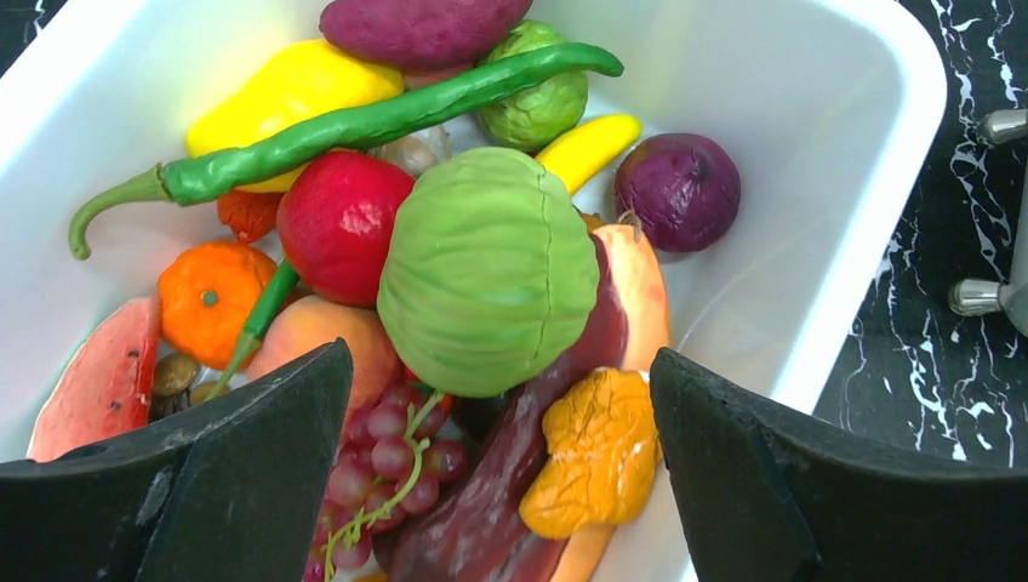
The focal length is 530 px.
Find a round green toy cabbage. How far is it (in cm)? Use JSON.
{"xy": [486, 267], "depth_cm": 17.0}
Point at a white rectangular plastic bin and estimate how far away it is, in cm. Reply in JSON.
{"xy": [837, 182], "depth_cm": 21.9}
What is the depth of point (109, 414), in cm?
24.5
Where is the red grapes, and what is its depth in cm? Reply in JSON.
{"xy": [388, 455], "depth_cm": 22.3}
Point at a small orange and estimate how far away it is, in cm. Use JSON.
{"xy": [209, 297], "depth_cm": 26.6}
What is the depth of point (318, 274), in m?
0.242
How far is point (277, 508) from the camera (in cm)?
10.4
